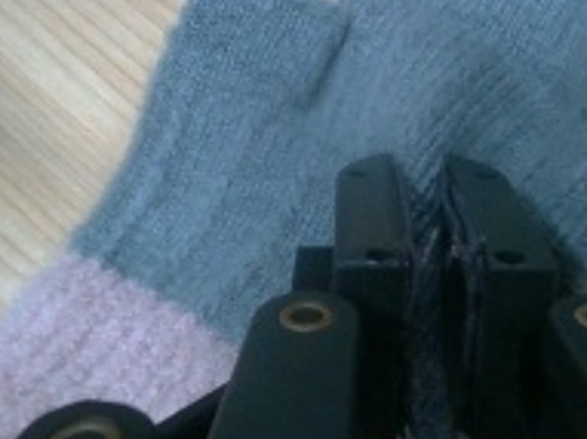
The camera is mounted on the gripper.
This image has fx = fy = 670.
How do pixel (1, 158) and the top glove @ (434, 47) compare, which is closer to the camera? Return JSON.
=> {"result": "top glove @ (434, 47)"}
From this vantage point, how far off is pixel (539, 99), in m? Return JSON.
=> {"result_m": 0.099}
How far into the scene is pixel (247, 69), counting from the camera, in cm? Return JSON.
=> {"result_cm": 11.4}
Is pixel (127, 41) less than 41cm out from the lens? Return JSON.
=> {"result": true}
